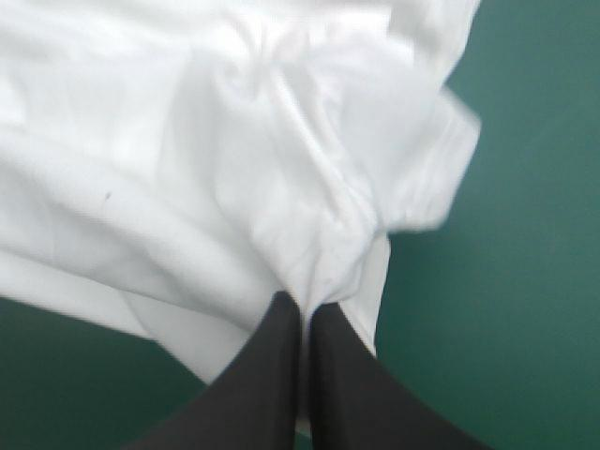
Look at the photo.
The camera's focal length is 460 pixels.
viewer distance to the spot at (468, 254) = 209 mm
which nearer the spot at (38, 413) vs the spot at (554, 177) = the spot at (554, 177)
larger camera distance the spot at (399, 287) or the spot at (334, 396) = the spot at (399, 287)
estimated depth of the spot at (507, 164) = 205 mm
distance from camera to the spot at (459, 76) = 206 mm
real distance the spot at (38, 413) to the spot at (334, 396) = 233 mm
